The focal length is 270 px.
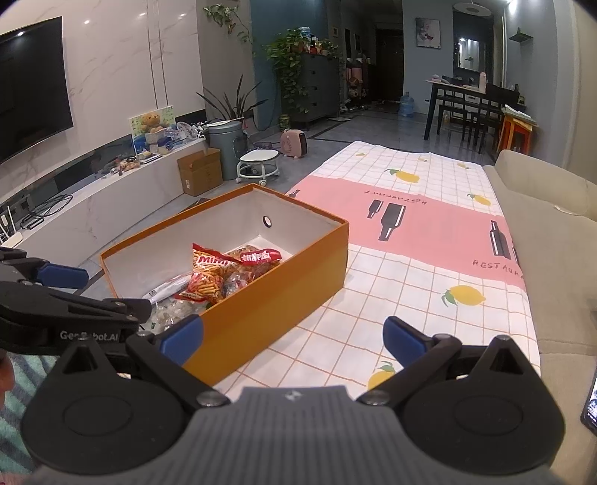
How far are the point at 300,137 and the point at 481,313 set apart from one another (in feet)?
6.750

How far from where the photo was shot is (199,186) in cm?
173.6

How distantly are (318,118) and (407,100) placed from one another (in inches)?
72.60

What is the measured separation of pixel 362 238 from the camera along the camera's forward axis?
54.1cm

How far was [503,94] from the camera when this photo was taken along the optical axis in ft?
6.883

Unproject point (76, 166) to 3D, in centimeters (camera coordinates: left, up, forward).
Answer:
(132.6, 52.1, 127.5)

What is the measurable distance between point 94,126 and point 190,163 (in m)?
0.702

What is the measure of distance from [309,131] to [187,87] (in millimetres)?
1641

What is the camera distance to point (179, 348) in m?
0.103

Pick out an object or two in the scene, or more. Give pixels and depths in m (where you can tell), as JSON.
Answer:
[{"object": "beige sofa", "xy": [559, 231]}, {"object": "phone", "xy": [590, 405]}, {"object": "checked tablecloth", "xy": [410, 283], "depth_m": 0.429}, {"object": "orange cardboard box", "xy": [283, 275], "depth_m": 0.310}, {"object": "red pouch", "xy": [261, 256], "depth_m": 0.448}, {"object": "red Mimi stick bag", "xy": [209, 274], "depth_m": 0.368}]

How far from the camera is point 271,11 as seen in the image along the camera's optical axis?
7.381 ft

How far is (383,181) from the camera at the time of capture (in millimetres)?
773

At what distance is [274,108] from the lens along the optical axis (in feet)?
9.710

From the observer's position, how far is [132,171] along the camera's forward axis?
140.0cm

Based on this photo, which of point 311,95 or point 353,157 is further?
point 311,95

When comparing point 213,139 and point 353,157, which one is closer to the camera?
point 353,157

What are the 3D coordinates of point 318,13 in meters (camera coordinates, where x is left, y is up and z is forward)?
(-0.384, 3.563, 3.047)

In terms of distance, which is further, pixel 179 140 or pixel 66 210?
pixel 179 140
